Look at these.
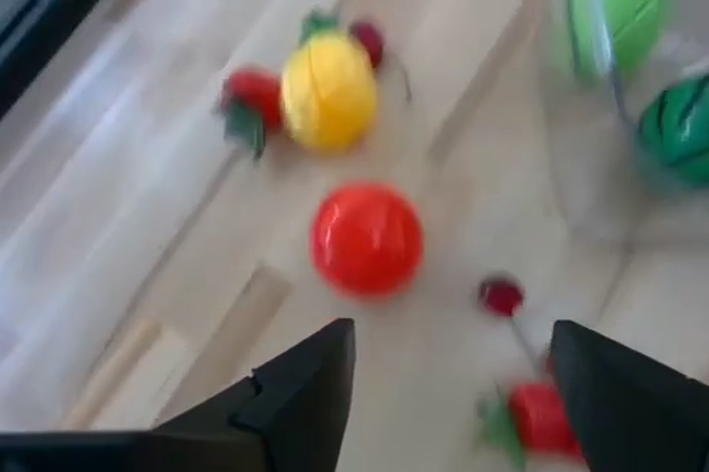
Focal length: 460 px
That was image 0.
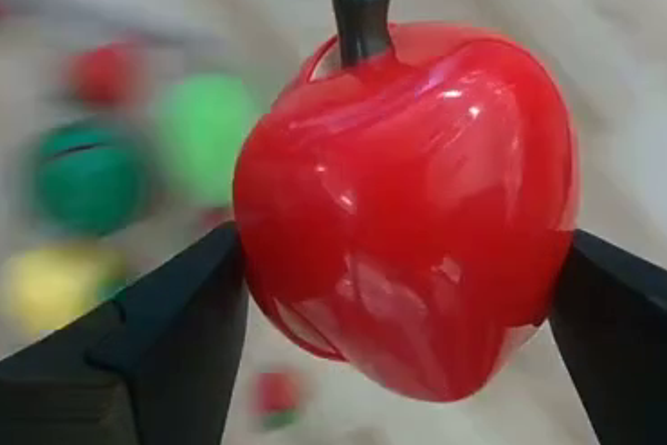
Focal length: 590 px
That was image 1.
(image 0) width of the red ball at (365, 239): 5.1 centimetres
